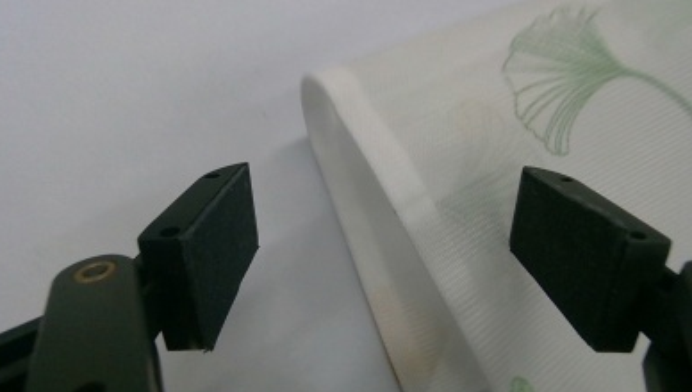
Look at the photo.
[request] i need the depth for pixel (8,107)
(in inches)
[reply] 6in
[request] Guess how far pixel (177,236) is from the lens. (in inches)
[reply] 3in
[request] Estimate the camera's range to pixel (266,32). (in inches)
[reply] 7in
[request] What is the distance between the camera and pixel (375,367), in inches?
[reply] 5in
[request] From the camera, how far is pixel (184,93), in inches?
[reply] 6in
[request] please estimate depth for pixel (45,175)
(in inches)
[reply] 5in
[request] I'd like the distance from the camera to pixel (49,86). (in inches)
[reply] 6in
